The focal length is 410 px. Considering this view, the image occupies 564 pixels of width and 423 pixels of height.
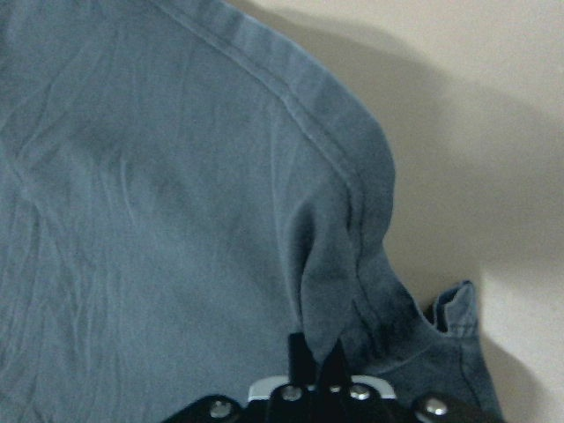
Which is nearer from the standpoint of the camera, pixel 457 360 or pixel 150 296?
pixel 457 360

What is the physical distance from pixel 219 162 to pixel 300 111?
4.7 centimetres

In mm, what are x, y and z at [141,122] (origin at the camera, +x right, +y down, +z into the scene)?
(-73, -46, 212)

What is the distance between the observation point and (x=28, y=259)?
8.94 inches

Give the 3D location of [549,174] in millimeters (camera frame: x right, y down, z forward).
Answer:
(96, -13, 146)

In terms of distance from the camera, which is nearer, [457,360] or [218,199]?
[457,360]

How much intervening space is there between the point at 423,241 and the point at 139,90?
0.16m

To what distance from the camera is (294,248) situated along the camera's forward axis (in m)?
0.16

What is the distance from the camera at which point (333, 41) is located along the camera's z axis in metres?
0.19

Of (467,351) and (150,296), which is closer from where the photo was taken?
(467,351)

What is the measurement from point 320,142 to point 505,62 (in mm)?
75

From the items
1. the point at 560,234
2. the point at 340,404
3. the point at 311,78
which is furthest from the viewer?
the point at 311,78

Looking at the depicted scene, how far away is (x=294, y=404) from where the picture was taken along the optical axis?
4.09 inches

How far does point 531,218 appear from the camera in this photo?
0.15 meters

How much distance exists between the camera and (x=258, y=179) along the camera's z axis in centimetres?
18.7

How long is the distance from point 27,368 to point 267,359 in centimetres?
14.2

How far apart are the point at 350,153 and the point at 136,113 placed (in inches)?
4.68

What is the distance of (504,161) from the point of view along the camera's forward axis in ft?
0.50

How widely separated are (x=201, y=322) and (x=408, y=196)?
0.11 meters

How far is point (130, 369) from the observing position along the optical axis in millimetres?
205

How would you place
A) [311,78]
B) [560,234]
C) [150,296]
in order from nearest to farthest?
[560,234], [311,78], [150,296]

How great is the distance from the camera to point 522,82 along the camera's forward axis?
0.15 metres

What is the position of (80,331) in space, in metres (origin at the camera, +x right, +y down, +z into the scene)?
(-0.107, 0.065, 0.216)
